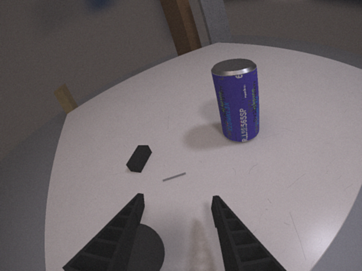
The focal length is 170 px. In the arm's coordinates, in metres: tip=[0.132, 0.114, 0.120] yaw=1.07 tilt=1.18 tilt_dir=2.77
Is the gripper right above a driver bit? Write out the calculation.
Driver bit: at (174, 177)
Going straight down, the gripper lands at: (190, 221)
Gap right in the image ≈ -0.023 m
Gap up in the image ≈ 0.073 m
Image right, in the arm's axes = (cos(yaw), sin(yaw)) = (cos(1.07), sin(1.07)) = (0.480, 0.877)
Image up, in the arm's axes = (-sin(yaw), cos(yaw)) = (-0.877, 0.480)
Move = gap right × image right + gap up × image up = -0.023 × (0.480, 0.877) + 0.073 × (-0.877, 0.480) = (-0.075, 0.015) m
Goal = tip + move = (0.132, 0.114) + (-0.075, 0.015) = (0.057, 0.129) m
Length of the move = √((-0.075)² + 0.015²) = 0.076 m
Lined up (within 0.02 m)? 0.076 ≥ 0.02, so no
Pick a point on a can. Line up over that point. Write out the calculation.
Can: at (238, 98)
Going straight down, the gripper lands at: (190, 221)
Gap right in the image ≈ 0.089 m
Gap up in the image ≈ 0.117 m
Image right, in the arm's axes = (cos(yaw), sin(yaw)) = (cos(1.07), sin(1.07)) = (0.480, 0.877)
Image up, in the arm's axes = (-sin(yaw), cos(yaw)) = (-0.877, 0.480)
Move = gap right × image right + gap up × image up = 0.089 × (0.480, 0.877) + 0.117 × (-0.877, 0.480) = (-0.060, 0.134) m
Goal = tip + move = (0.132, 0.114) + (-0.060, 0.134) = (0.072, 0.248) m
Length of the move = √((-0.060)² + 0.134²) = 0.147 m
Lined up already (within 0.02 m)? 0.147 ≥ 0.02, so no
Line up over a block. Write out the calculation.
Block: at (139, 159)
Going straight down, the gripper lands at: (190, 221)
Gap right in the image ≈ -0.081 m
Gap up in the image ≈ 0.109 m
Image right, in the arm's axes = (cos(yaw), sin(yaw)) = (cos(1.07), sin(1.07)) = (0.480, 0.877)
Image up, in the arm's axes = (-sin(yaw), cos(yaw)) = (-0.877, 0.480)
Move = gap right × image right + gap up × image up = -0.081 × (0.480, 0.877) + 0.109 × (-0.877, 0.480) = (-0.134, -0.019) m
Goal = tip + move = (0.132, 0.114) + (-0.134, -0.019) = (-0.002, 0.095) m
Length of the move = √((-0.134)² + (-0.019)²) = 0.135 m
Lined up already (within 0.02 m)? 0.135 ≥ 0.02, so no
